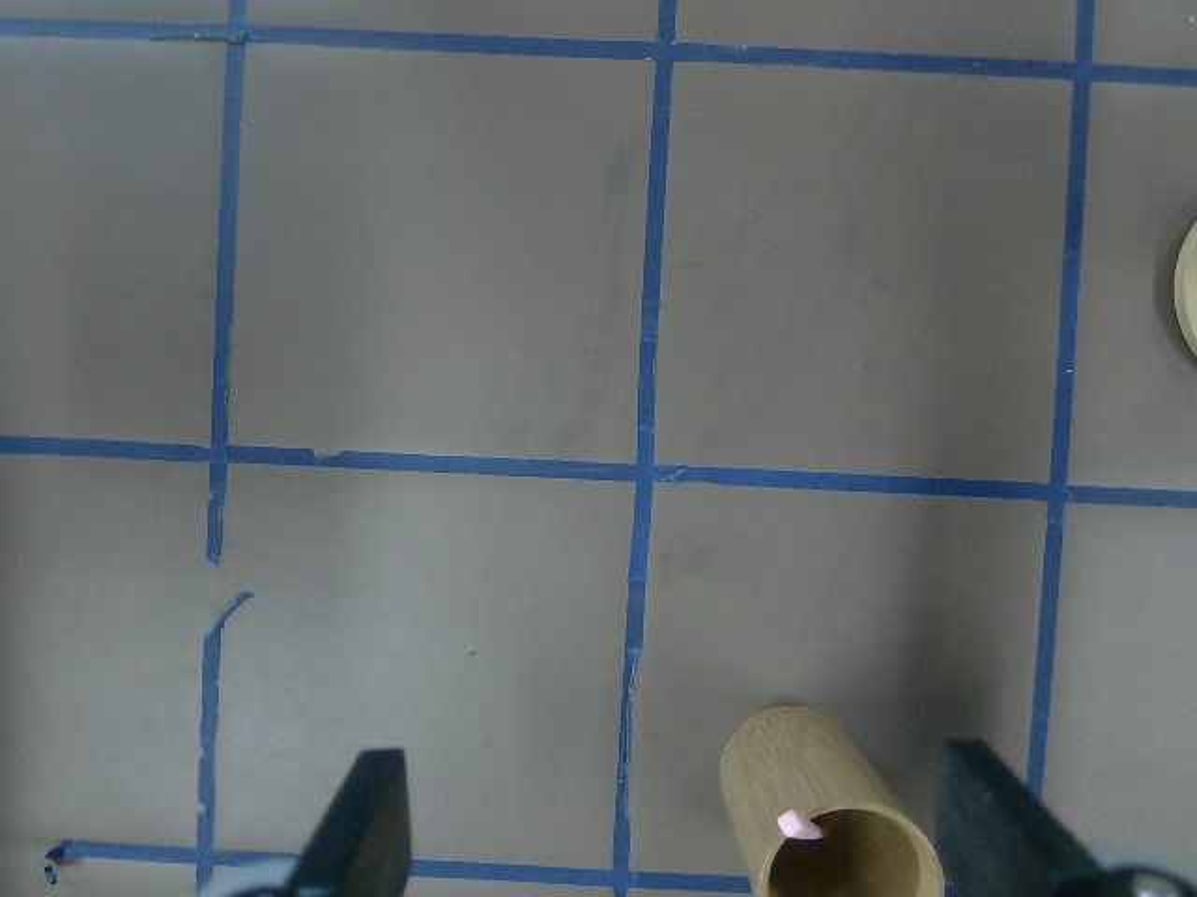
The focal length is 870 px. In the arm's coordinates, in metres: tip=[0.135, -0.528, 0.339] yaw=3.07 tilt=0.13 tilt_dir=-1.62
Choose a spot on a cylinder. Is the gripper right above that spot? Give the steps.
Cylinder: pixel (788, 765)
Where the gripper would land: (628, 562)
Error right in the picture: about 0.076 m
Error up in the picture: about -0.093 m
Picture right, in the arm's axes = (cos(yaw), sin(yaw)) = (cos(3.07), sin(3.07)) = (-0.997, 0.072)
Picture up, in the arm's axes = (-sin(yaw), cos(yaw)) = (-0.072, -0.997)
Move = error right * picture right + error up * picture up = 0.076 * (-0.997, 0.072) + (-0.093) * (-0.072, -0.997) = (-0.069, 0.098) m
Target = tip + move = (0.135, -0.528) + (-0.069, 0.098) = (0.066, -0.430) m
Length of the move = sqrt((-0.069)^2 + 0.098^2) = 0.120 m
Lined up (within 0.02 m)? 0.120 >= 0.02, so no
